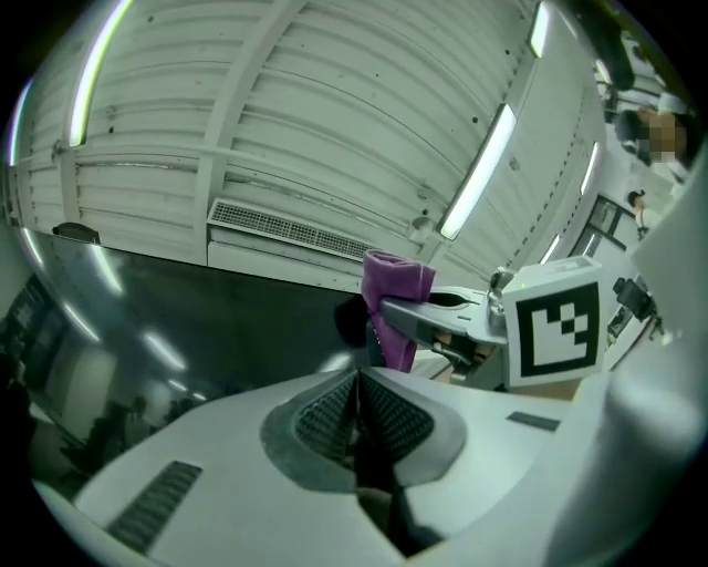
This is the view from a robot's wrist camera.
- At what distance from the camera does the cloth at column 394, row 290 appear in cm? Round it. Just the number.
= 17
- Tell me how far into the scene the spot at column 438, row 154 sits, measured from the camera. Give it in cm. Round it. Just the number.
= 112
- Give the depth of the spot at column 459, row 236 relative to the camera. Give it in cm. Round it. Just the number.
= 167
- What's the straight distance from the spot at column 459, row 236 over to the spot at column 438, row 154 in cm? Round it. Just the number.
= 92
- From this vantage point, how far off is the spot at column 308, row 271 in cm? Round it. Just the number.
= 118
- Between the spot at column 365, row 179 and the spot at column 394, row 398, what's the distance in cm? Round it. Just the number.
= 140
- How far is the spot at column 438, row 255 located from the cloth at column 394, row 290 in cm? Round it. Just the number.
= 162
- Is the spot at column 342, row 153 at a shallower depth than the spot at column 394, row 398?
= No
